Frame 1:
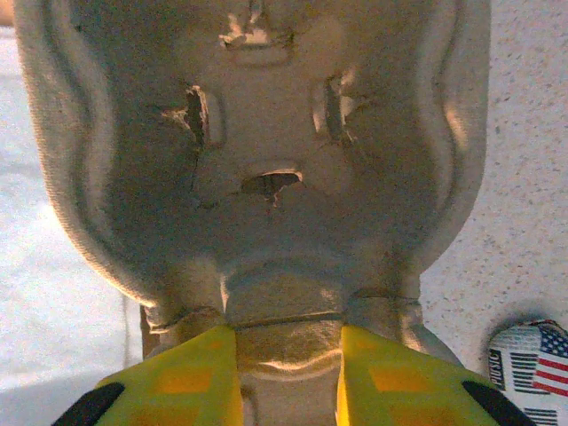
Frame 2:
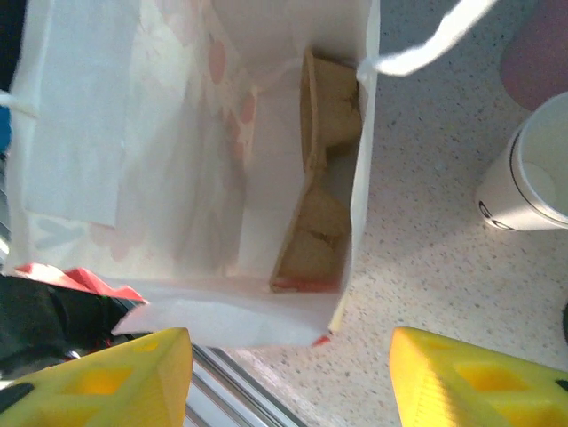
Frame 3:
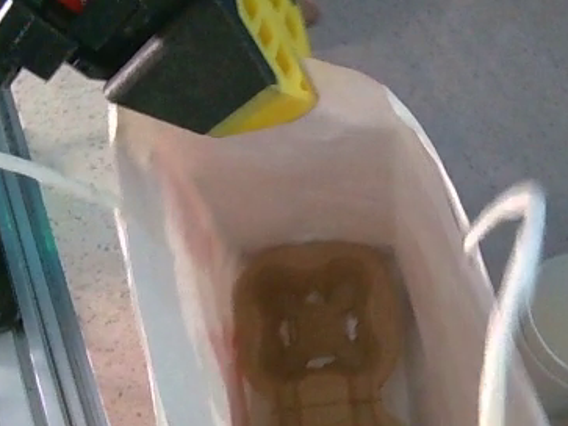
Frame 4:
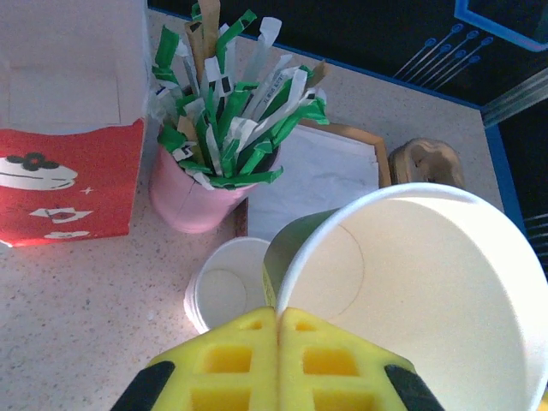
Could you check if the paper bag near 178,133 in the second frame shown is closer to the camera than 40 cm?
Yes.

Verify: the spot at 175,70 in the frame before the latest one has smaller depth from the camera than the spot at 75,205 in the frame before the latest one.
Yes.

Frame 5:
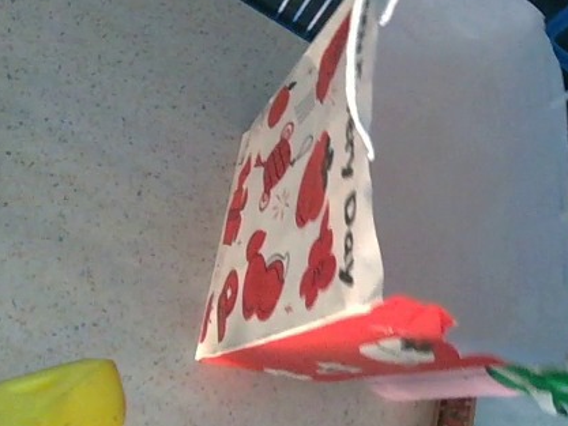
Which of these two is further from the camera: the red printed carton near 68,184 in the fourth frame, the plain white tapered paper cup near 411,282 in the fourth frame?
The red printed carton.

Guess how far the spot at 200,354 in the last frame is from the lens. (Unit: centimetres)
Approx. 41.3 cm.

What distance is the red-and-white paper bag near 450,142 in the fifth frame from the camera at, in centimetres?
Approx. 28.3 cm.

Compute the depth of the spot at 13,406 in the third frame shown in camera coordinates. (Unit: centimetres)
Approx. 42.1 cm.

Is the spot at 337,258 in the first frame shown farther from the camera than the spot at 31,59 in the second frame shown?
No.

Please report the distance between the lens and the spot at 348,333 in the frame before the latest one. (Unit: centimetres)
Approx. 7.5 cm.

